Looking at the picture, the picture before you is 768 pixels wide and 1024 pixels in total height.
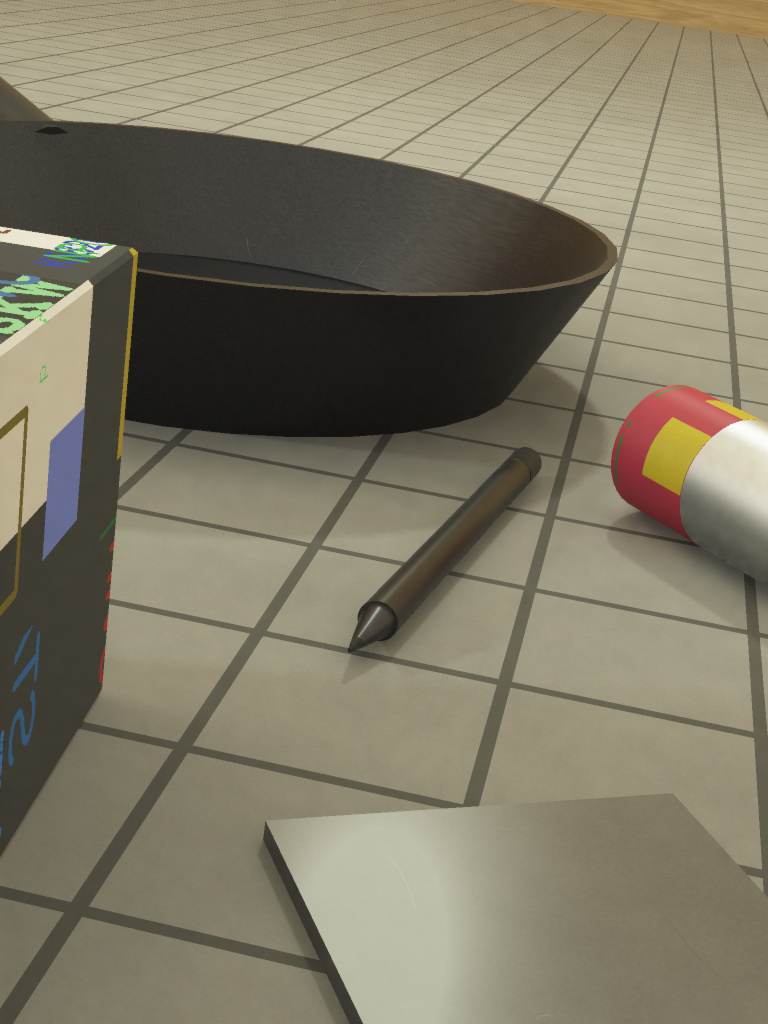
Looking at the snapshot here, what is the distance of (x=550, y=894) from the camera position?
232mm

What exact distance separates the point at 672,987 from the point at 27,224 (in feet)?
1.357

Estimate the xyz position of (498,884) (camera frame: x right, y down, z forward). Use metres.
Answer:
(0.017, 0.054, 0.232)

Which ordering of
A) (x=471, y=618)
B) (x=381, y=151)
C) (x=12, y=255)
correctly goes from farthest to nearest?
1. (x=381, y=151)
2. (x=471, y=618)
3. (x=12, y=255)

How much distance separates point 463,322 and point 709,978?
22.2cm

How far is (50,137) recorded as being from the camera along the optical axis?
57.0 centimetres

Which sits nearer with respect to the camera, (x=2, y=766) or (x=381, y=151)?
(x=2, y=766)

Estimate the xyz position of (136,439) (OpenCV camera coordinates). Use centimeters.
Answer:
(-6.2, -1.8, 40.2)

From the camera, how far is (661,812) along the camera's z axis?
10.15 inches

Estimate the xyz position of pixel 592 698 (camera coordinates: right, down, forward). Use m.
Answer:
(0.039, 0.035, 0.301)

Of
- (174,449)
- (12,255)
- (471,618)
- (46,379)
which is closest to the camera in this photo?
(46,379)

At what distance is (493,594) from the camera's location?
341 millimetres

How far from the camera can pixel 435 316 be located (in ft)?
1.318

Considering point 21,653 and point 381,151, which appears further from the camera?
point 381,151

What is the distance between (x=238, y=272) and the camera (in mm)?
572

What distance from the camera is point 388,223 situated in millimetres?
583

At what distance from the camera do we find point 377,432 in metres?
0.431

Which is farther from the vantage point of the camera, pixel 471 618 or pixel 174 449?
pixel 174 449

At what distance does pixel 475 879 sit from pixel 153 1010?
0.053 metres

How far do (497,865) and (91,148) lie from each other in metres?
0.407

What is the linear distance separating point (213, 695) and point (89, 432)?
0.209 feet

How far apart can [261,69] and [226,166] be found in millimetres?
700

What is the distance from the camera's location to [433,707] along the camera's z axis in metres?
0.289
